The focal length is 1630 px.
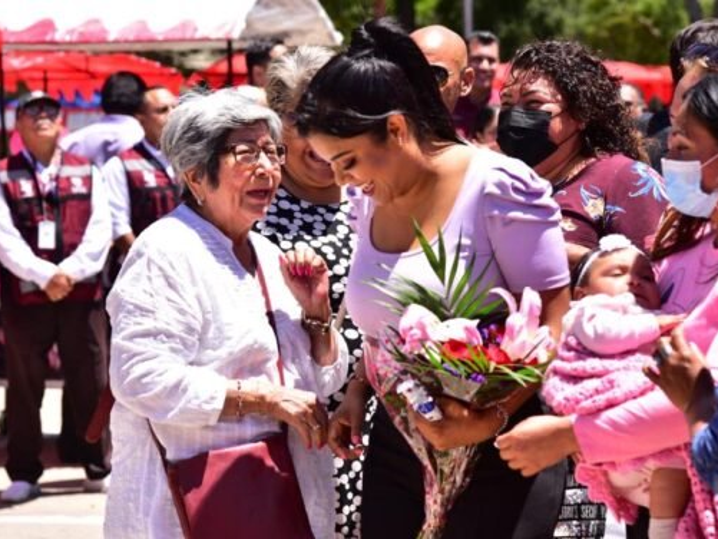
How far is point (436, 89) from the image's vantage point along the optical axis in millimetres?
4247

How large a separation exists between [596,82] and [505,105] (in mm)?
321

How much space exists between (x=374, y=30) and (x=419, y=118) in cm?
27

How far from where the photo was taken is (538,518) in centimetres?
414

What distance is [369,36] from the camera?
14.0 feet

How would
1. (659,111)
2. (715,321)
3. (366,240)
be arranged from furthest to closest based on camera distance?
1. (659,111)
2. (366,240)
3. (715,321)

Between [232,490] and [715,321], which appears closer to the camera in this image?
[715,321]

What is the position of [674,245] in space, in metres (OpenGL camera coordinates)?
(0.77, 0.06, -3.99)

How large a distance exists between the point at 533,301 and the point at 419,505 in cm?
76

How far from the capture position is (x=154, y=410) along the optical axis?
4576mm

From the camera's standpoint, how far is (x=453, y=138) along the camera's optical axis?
4274mm

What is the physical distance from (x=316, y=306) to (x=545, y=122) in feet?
3.41

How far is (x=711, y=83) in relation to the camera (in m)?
3.71

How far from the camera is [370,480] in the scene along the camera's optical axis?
172 inches

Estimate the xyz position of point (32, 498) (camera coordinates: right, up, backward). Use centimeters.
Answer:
(-197, -138, -981)

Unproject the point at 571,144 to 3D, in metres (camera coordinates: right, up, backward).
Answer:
(0.69, 0.41, -5.32)

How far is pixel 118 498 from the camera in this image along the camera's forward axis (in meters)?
4.78

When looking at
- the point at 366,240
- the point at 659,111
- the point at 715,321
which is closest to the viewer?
the point at 715,321

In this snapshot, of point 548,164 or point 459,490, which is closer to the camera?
point 459,490

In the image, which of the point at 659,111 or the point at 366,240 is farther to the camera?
the point at 659,111

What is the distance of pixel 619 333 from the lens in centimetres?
359

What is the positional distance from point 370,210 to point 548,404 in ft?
2.54

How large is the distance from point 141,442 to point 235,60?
50.9 feet
